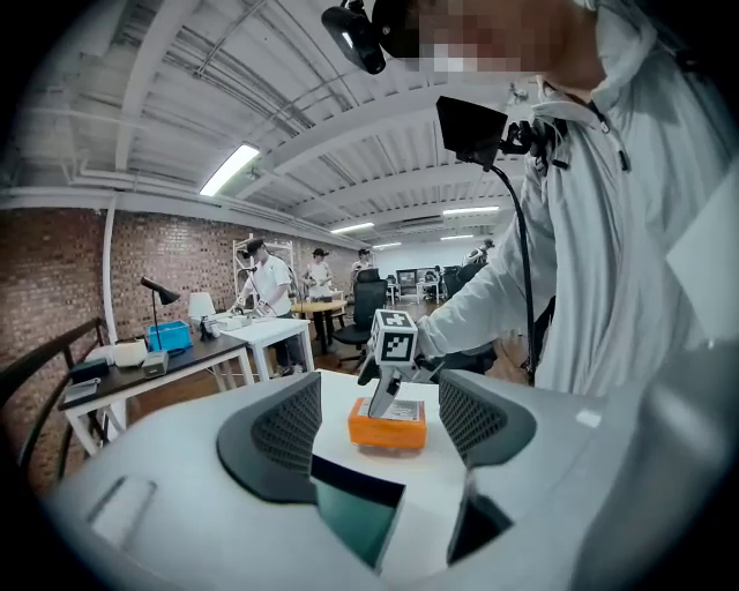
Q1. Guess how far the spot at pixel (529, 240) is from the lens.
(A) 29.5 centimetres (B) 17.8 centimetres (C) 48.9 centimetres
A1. B

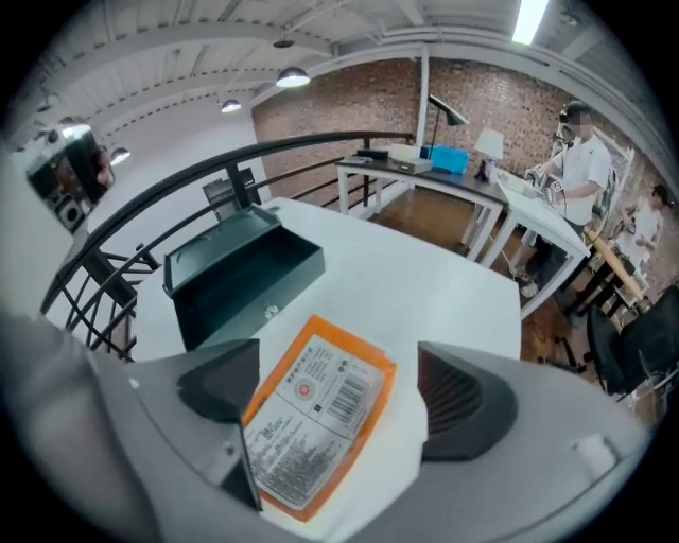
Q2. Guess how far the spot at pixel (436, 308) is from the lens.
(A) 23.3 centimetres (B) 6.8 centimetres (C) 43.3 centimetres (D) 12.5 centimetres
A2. A

